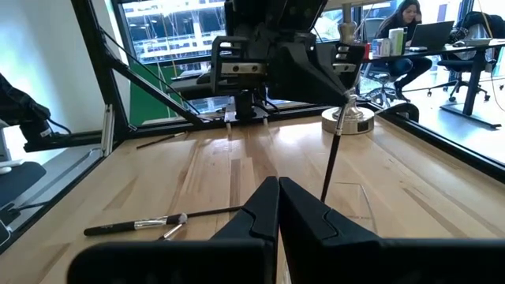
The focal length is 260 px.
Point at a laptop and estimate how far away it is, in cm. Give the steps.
Location: (432, 34)
Edge pixels: (413, 35), (449, 35)
Apparent size = 449 - 413 = 36 px
Physical size ~ 34.6 cm
Depth = focal length * physical size / apparent size = 260 * 34.6 / 36 = 249.9 cm
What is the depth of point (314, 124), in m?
0.706
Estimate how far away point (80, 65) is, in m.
2.917
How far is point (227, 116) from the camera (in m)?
0.769
